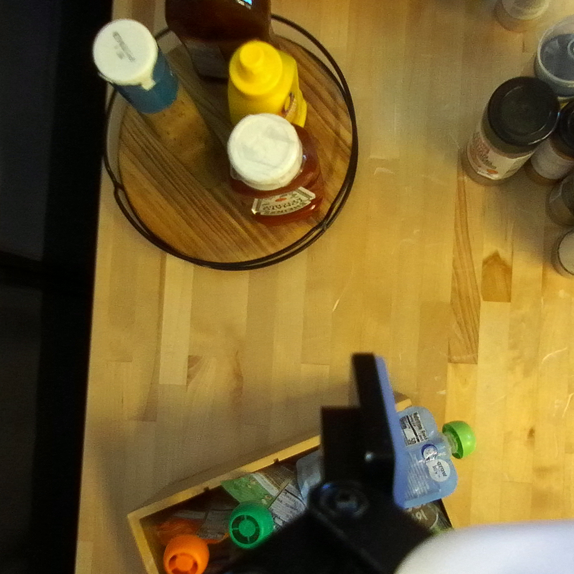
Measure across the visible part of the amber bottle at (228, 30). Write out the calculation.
Actual size ≈ 8.1 cm
Opposite edges: (171, 30), (271, 30)
Size in pixels = 271 − 171 = 100 px
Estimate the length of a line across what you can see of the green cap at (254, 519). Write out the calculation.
Actual size ≈ 3.3 cm
Opposite edges: (231, 538), (268, 509)
Size in pixels = √((268 − 231)² + (538 − 509)²) = 47 px
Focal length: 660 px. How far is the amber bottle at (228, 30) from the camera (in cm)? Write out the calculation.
Depth = focal length × actual size / size in pixels = 660 × 8.1 / 100 = 53.5 cm
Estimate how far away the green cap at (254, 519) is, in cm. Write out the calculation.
Depth = focal length × actual size / size in pixels = 660 × 3.3 / 47 = 46.3 cm
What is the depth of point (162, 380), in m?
0.655
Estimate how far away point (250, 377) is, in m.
0.647
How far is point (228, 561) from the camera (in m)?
0.551
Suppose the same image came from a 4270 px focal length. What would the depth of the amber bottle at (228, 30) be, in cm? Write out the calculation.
Depth = focal length × actual size / size in pixels = 4270 × 8.1 / 100 = 345.9 cm
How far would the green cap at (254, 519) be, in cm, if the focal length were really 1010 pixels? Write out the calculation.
Depth = focal length × actual size / size in pixels = 1010 × 3.3 / 47 = 70.9 cm
